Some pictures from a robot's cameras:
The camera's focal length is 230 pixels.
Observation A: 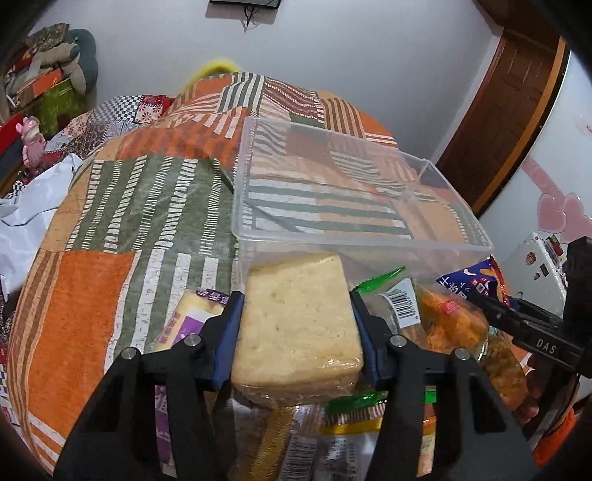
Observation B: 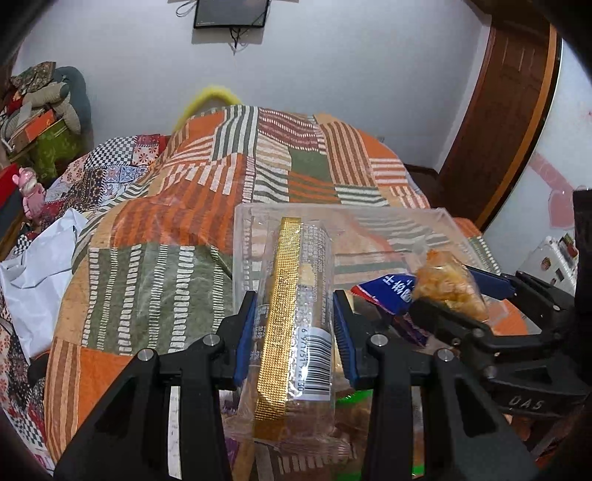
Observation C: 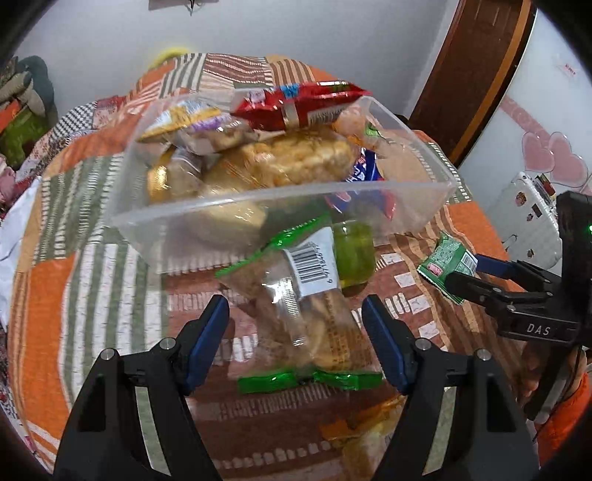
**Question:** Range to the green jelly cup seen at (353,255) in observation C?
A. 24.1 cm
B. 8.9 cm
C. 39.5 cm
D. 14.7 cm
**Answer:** D

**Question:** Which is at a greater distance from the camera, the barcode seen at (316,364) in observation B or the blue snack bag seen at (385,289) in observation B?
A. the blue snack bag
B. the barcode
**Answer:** A

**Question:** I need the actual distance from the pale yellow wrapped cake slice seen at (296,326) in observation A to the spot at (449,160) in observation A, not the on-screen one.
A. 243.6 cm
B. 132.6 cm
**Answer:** A

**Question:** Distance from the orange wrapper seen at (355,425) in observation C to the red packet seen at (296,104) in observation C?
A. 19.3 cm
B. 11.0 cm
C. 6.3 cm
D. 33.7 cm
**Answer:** A

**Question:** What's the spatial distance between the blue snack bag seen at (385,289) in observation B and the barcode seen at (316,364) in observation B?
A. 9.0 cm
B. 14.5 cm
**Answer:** B

